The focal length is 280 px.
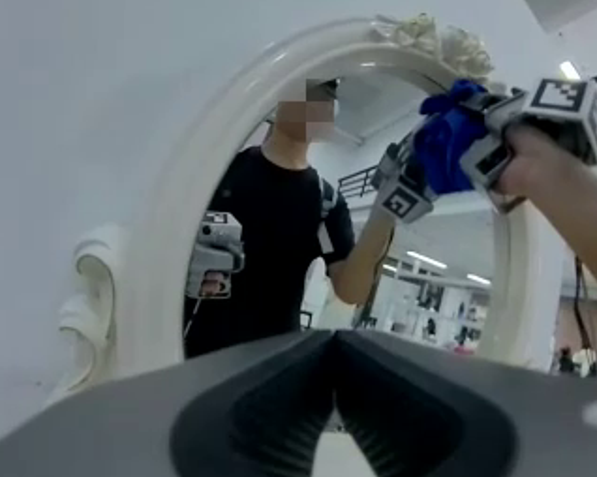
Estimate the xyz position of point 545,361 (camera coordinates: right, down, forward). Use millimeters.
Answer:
(520, 292, 477)

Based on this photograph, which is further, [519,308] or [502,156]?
[519,308]

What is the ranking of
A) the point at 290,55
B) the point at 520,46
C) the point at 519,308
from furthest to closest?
1. the point at 520,46
2. the point at 519,308
3. the point at 290,55

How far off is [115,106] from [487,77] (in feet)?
1.533

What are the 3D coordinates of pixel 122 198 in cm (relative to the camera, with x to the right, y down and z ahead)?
(-14.9, -3.0, 22.1)

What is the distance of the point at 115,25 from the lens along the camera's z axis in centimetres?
20.0

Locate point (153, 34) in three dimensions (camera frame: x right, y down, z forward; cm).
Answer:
(-14.4, -18.6, 21.2)

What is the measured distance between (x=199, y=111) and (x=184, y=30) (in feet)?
0.300

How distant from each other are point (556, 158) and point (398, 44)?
0.224 metres

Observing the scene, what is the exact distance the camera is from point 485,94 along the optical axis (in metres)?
0.281

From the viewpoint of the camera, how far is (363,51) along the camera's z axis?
0.272m

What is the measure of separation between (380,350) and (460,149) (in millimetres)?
319

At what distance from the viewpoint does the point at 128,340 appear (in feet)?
0.686

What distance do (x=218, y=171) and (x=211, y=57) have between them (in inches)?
4.52

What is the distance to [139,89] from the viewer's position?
216mm

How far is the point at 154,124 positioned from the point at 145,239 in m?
0.099

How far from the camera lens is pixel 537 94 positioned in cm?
20.4

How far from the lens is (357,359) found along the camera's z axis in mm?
99

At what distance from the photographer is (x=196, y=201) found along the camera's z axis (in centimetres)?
22.5

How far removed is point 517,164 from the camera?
0.228 metres

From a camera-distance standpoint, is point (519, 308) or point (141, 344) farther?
point (519, 308)

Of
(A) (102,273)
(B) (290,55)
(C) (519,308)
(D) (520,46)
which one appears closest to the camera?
(A) (102,273)

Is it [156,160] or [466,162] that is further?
[466,162]
